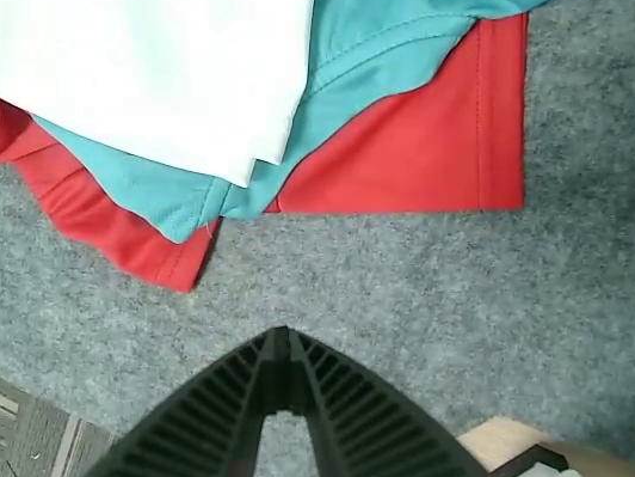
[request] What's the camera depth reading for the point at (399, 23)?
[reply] 21 cm
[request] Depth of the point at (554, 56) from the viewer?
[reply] 22 cm
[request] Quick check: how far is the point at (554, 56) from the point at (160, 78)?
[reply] 16 cm
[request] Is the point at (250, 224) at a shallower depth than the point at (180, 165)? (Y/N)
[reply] N
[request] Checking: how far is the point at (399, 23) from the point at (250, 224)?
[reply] 11 cm
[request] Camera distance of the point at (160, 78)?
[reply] 21 cm
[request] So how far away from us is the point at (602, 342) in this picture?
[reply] 22 cm
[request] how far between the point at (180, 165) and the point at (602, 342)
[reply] 19 cm
